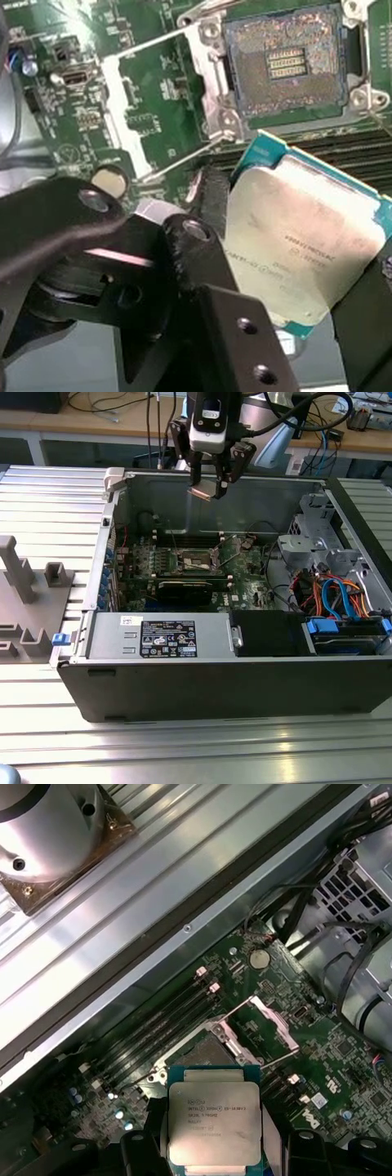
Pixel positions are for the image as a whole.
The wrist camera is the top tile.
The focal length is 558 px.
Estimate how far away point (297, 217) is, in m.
0.139
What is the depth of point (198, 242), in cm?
11.1
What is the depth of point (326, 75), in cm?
29.0
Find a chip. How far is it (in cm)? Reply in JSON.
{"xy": [300, 252], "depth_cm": 14.5}
